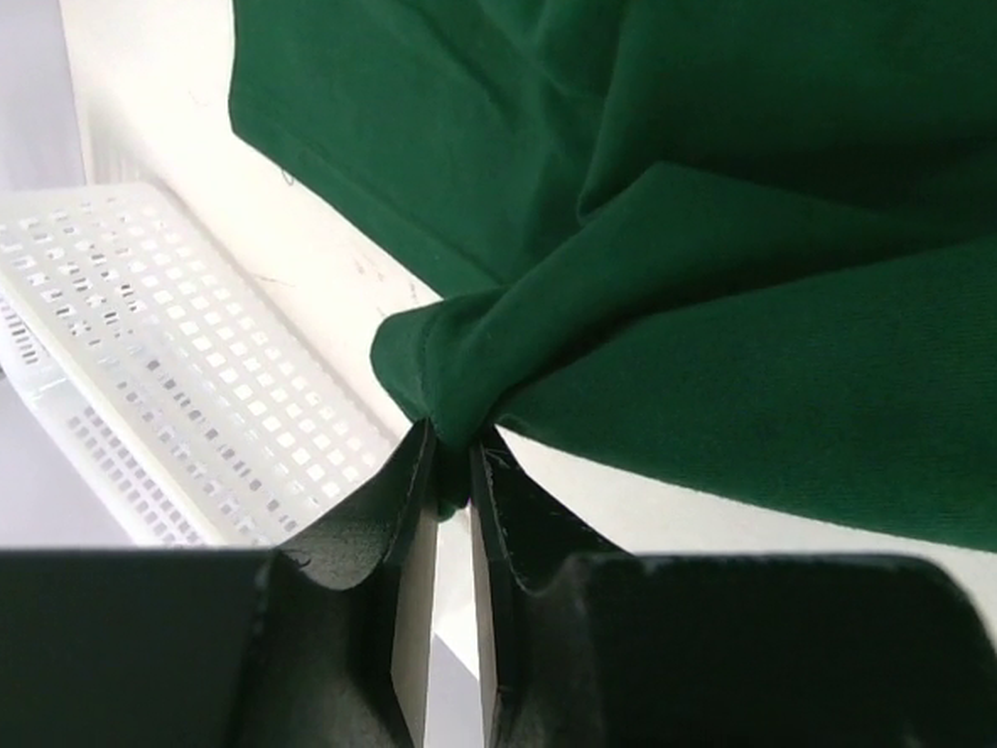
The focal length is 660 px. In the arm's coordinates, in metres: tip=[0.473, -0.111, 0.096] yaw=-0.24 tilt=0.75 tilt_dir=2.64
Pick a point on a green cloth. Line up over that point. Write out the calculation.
Green cloth: pixel (684, 173)
Spot straight below the gripper: (627, 285)
Gap right in the image ~ 0.013 m
Gap up in the image ~ 0.043 m
Image right, in the arm's axes = (cos(yaw), sin(yaw)) = (cos(-0.24), sin(-0.24)) = (0.971, -0.238)
Image up, in the arm's axes = (-sin(yaw), cos(yaw)) = (0.238, 0.971)
Move = gap right * image right + gap up * image up = 0.013 * (0.971, -0.238) + 0.043 * (0.238, 0.971) = (0.023, 0.039) m
Goal = tip + move = (0.473, -0.111) + (0.023, 0.039) = (0.496, -0.072) m
Distance to move = sqrt(0.023**2 + 0.039**2) = 0.045 m
Lined up before the move (within 0.02 m)? 0.045 >= 0.02, so no
